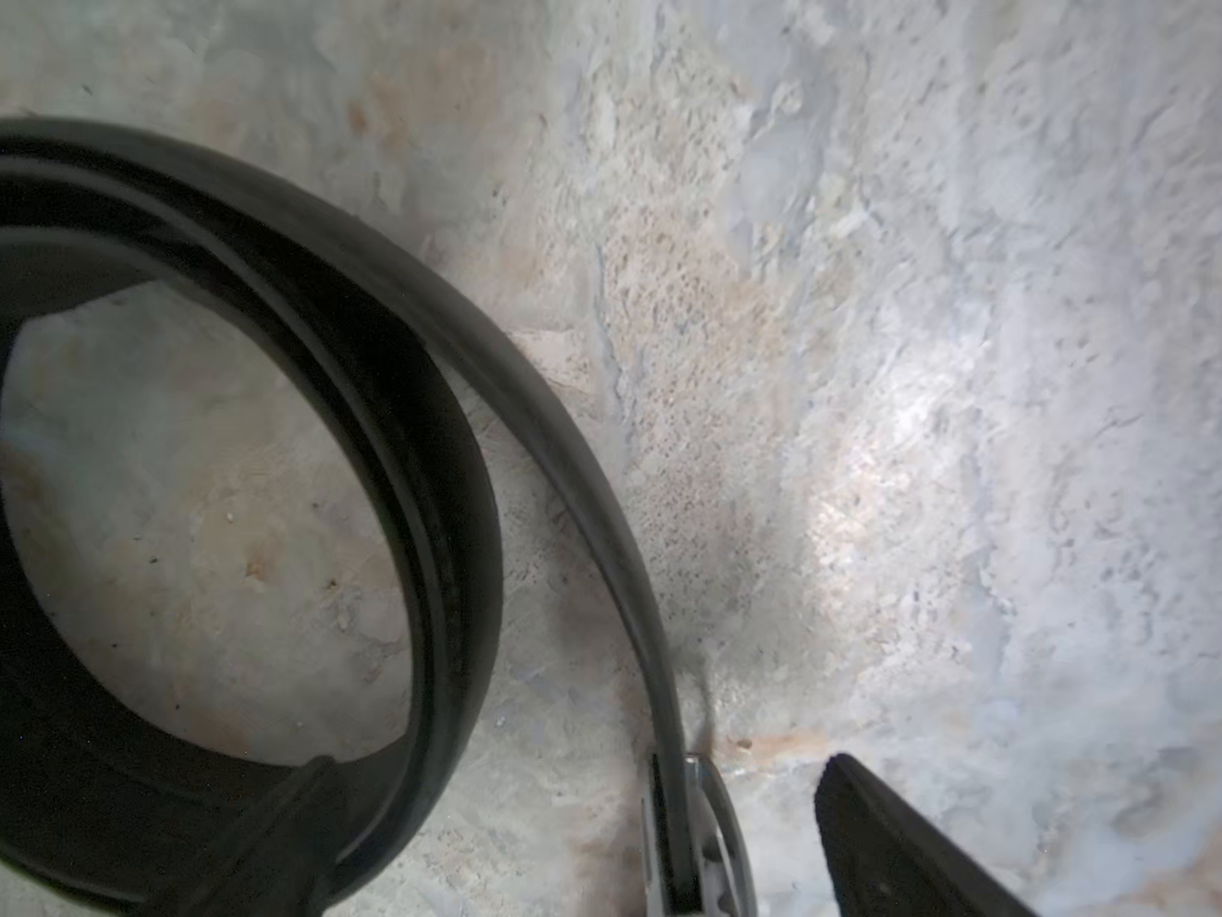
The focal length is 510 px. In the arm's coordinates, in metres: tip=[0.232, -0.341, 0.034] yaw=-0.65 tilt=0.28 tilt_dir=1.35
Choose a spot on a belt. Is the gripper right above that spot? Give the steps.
Belt: pixel (33, 215)
Spot straight below the gripper: (598, 692)
Offset right in the picture: about -0.090 m
Offset up in the picture: about 0.092 m
Picture right, in the arm's axes = (cos(yaw), sin(yaw)) = (cos(-0.65), sin(-0.65)) = (0.796, -0.605)
Picture up, in the arm's axes = (-sin(yaw), cos(yaw)) = (0.605, 0.796)
Move = offset right * picture right + offset up * picture up = -0.090 * (0.796, -0.605) + 0.092 * (0.605, 0.796) = (-0.016, 0.128) m
Target = tip + move = (0.232, -0.341) + (-0.016, 0.128) = (0.216, -0.213) m
Length of the move = sqrt((-0.016)^2 + 0.128^2) = 0.129 m
Lined up (within 0.02 m)? 0.129 >= 0.02, so no
